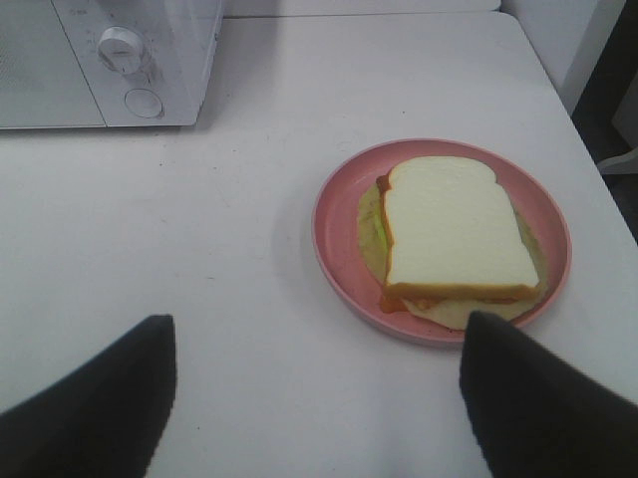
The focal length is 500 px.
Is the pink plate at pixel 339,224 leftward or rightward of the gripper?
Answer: Right
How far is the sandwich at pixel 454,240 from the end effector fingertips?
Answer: Approx. 26.5 cm
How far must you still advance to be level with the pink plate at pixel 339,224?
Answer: Approx. 29.6 cm
